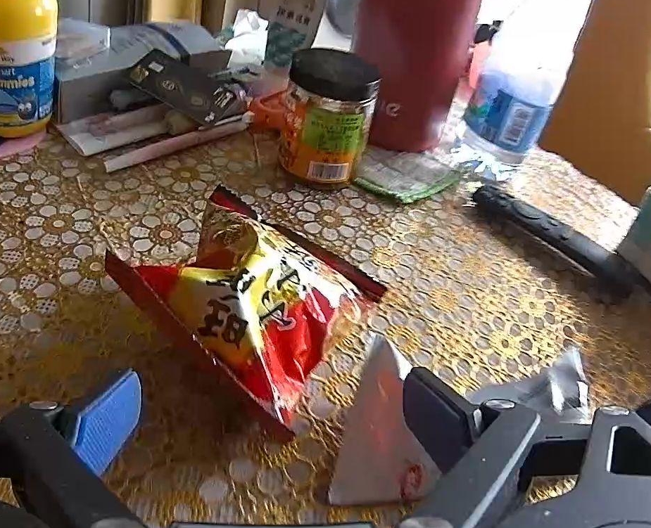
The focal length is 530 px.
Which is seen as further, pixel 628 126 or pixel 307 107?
pixel 628 126

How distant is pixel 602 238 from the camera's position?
40.8cm

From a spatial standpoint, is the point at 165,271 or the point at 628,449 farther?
the point at 165,271

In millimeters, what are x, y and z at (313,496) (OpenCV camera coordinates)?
(-3, 91, 194)

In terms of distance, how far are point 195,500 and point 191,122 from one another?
0.271 metres

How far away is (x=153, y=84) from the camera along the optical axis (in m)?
0.363

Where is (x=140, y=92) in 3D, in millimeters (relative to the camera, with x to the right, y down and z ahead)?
(-138, -130, 366)

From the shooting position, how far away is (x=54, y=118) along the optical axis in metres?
0.347

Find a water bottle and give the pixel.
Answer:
(518,84)

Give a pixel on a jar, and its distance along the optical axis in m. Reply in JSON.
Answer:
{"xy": [328, 119], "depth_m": 0.319}

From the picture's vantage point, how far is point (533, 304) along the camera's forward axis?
0.318 metres

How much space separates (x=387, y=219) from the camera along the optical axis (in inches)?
13.70

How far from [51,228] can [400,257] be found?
0.207 m

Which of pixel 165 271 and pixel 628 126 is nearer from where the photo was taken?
pixel 165 271

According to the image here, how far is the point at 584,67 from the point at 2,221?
2.419 ft

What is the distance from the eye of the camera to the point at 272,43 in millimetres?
437

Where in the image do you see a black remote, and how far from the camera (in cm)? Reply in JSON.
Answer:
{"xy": [553, 232], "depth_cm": 36.0}

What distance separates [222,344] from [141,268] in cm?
4.5

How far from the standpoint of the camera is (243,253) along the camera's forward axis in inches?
8.21

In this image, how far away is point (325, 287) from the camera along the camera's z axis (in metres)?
0.230
